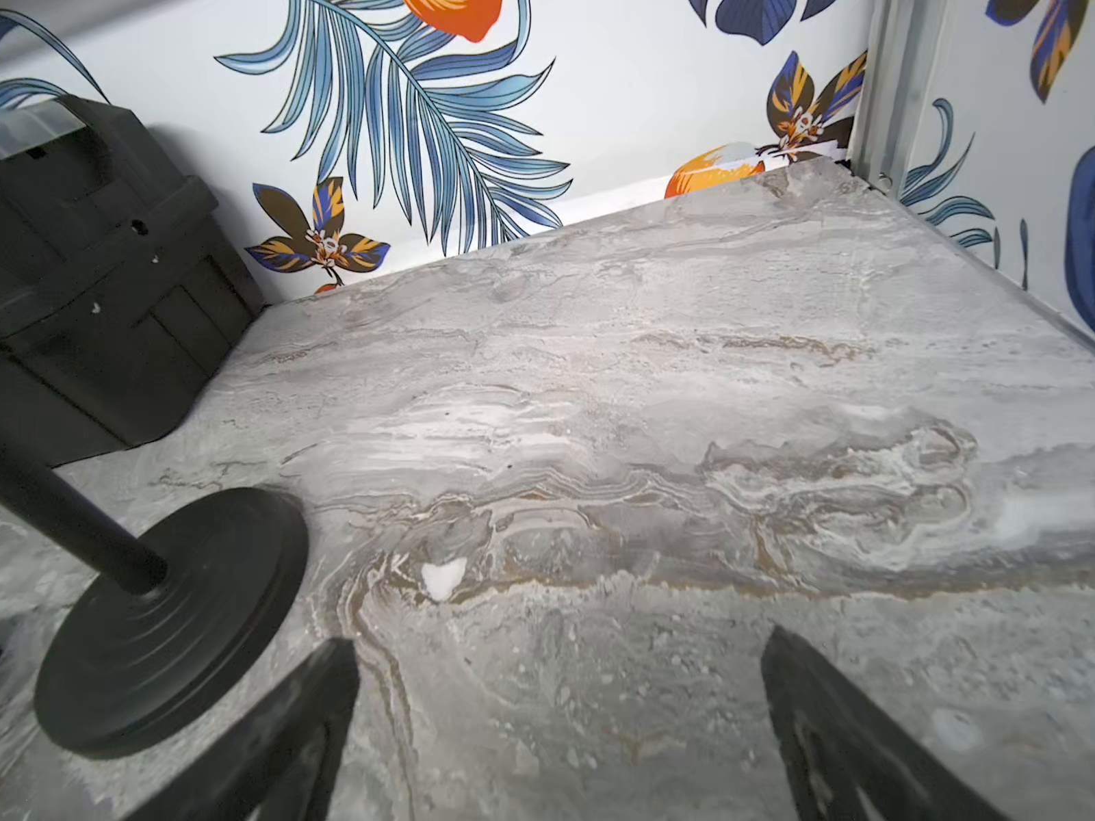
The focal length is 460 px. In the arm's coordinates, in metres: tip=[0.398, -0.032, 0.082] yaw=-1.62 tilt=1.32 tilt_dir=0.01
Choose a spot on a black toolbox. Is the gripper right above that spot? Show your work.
Black toolbox: at (96, 297)
Where the gripper would land: (623, 766)
Error right in the picture ≈ -0.307 m
Error up in the picture ≈ 0.223 m
Picture right, in the arm's axes = (cos(yaw), sin(yaw)) = (cos(-1.62), sin(-1.62)) = (-0.049, -0.999)
Picture up, in the arm's axes = (-sin(yaw), cos(yaw)) = (0.999, -0.049)
Move = error right × picture right + error up × picture up = -0.307 × (-0.049, -0.999) + 0.223 × (0.999, -0.049) = (0.238, 0.296) m
Target = tip + move = (0.398, -0.032) + (0.238, 0.296) = (0.636, 0.264) m
Distance to move = √(0.238² + 0.296²) = 0.380 m
Lined up (within 0.02 m)? 0.380 ≥ 0.02, so no
